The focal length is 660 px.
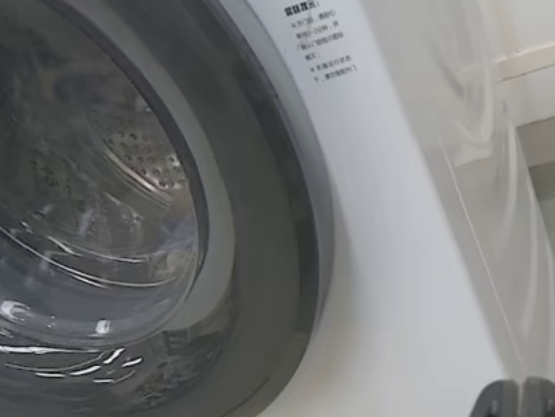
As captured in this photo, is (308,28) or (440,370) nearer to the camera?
(308,28)

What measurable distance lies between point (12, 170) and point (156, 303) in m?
0.152

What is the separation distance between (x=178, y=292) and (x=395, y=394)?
18.5 cm

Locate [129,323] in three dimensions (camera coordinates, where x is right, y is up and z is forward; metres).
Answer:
(-0.115, -0.095, 0.593)

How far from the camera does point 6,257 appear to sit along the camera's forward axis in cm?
64.2

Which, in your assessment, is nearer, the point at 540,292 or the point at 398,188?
the point at 398,188

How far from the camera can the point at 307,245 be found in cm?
43.7

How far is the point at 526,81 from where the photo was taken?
1.177 meters

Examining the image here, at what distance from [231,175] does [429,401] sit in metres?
0.232

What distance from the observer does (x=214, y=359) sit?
51.4 centimetres

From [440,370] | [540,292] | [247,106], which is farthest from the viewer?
[540,292]

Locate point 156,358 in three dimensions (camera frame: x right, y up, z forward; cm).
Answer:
(-8.9, -11.5, 54.8)

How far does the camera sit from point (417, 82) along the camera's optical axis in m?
0.444

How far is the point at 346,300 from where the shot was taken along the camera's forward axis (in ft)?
1.597

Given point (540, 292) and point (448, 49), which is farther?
point (540, 292)

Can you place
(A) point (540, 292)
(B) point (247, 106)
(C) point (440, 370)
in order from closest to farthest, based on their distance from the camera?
(B) point (247, 106) → (C) point (440, 370) → (A) point (540, 292)

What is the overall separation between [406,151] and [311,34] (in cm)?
8.6

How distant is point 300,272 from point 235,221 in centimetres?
5.1

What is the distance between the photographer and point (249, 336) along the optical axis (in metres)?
0.489

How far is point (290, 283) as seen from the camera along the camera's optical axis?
0.454 metres

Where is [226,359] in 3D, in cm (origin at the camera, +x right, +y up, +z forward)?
(-3.6, -11.0, 50.8)

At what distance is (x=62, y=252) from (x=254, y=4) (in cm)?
32.2

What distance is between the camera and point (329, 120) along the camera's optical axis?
0.426 m
